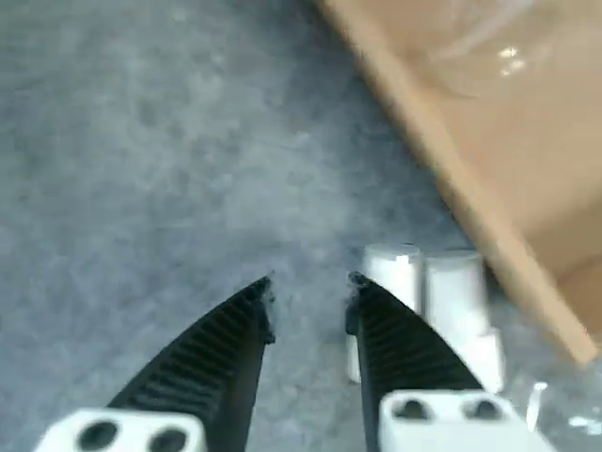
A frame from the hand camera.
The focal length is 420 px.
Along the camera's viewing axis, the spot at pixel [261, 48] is 13.6 centimetres out.
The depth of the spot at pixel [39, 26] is 14.4 centimetres.
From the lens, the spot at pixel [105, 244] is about 15.3 centimetres away.
